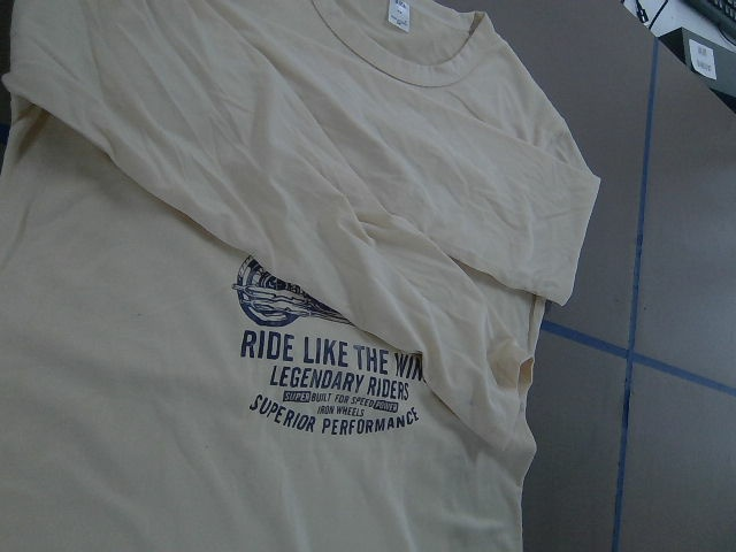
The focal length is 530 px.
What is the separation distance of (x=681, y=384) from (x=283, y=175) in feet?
1.779

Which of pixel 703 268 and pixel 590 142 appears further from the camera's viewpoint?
pixel 703 268

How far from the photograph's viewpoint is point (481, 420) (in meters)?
0.414

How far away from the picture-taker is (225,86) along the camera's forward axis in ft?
1.099

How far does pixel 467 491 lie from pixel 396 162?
263 millimetres

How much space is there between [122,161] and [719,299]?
2.400ft

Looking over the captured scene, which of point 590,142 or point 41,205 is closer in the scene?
point 41,205

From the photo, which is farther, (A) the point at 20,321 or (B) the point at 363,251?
(B) the point at 363,251

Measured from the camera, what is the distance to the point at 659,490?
0.584 meters

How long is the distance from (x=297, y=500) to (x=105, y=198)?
213mm

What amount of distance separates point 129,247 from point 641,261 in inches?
21.02

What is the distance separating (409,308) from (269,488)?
152 mm

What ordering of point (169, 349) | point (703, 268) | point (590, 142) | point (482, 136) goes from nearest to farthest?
1. point (169, 349)
2. point (482, 136)
3. point (590, 142)
4. point (703, 268)

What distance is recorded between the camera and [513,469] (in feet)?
1.479

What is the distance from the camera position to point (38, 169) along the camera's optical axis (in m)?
0.274

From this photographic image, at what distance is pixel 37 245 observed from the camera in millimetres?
270

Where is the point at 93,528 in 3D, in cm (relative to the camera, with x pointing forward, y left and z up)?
(27.3, 14.1, -12.8)

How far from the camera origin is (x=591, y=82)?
0.574 m

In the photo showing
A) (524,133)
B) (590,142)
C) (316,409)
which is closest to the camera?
(316,409)

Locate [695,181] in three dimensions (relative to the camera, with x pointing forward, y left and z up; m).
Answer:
(0.693, -0.424, 0.127)

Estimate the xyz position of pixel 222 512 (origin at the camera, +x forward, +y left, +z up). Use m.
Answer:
(0.310, 0.085, -0.135)

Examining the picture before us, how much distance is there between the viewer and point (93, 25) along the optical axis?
0.294 metres

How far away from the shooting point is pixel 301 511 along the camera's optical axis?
33.8cm
